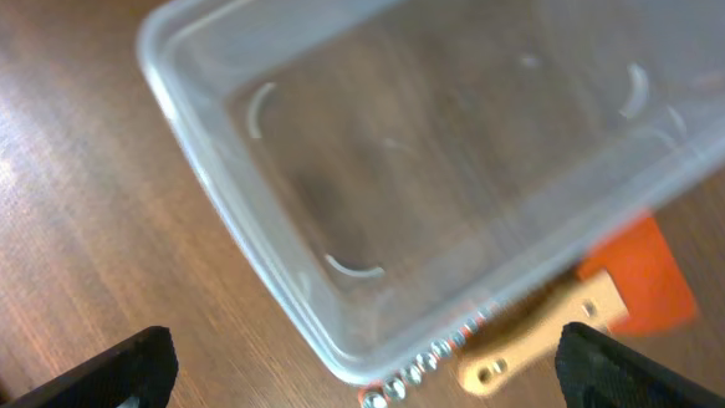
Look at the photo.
### Tell me the distance from the viewpoint to the point at x=235, y=355. I need it in m. Reply in plain English.
Looks like 0.268 m.

### Depth reading at the point at x=571, y=55, in m? Reply in plain English.
The point at x=571, y=55 sits about 0.299 m away.

### How far back from the lens is the point at x=422, y=230, in m? Reply in plain English.
Approximately 0.283 m.

### How much distance separates the camera from the point at x=500, y=71, in m? Reply in plain English.
0.291 m.

### Let me know the depth of the point at x=418, y=187. I need it in m. Reply in plain English.
Looks like 0.283 m.

